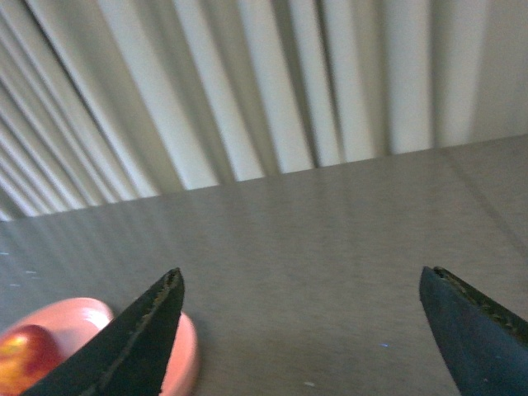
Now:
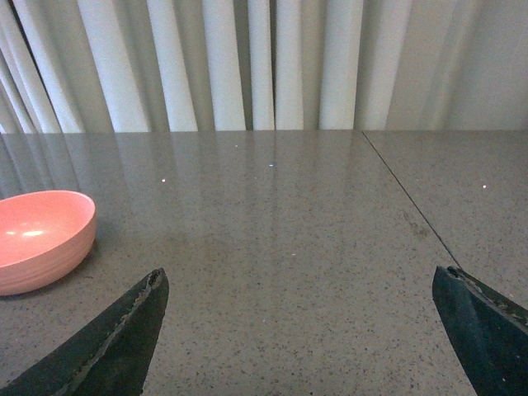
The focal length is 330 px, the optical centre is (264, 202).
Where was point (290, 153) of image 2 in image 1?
[367, 196]
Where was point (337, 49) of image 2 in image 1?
[405, 69]
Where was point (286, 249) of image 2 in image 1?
[390, 350]
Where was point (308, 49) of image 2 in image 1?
[370, 76]
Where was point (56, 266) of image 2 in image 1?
out of view
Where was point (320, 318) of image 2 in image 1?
out of view
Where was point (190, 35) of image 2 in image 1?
[243, 88]
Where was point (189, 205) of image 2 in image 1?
[276, 288]
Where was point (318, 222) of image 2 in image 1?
hidden
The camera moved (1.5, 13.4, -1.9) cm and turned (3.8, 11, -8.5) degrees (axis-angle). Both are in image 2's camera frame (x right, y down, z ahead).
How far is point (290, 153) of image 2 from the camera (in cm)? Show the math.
In image 1: (367, 196)
Lens distortion: small
Without the rotation = (367, 196) rotated by (-3.8, -11, 8.5) degrees = (299, 228)
Parallax in y = 228 - 153 = 75 px
Pixels from centre = 228 - 202 = 26 px
Depth = (focal length * move down - pixels from centre * move ahead) / parallax = (330 * 13.4 - 26 * (-1.9)) / 75 = (4422 - (-49.4)) / 75 = 4471.4 / 75 = 59.6 cm
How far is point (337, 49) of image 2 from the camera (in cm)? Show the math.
In image 1: (405, 69)
Lens distortion: small
Without the rotation = (405, 69) rotated by (-3.8, -11, 8.5) degrees = (348, 117)
Parallax in y = 117 - 49 = 68 px
Pixels from centre = 117 - 202 = -85 px
Depth = (focal length * move down - pixels from centre * move ahead) / parallax = (330 * 13.4 - (-85) * (-1.9)) / 68 = (4422 - 161.5) / 68 = 4260.5 / 68 = 62.7 cm
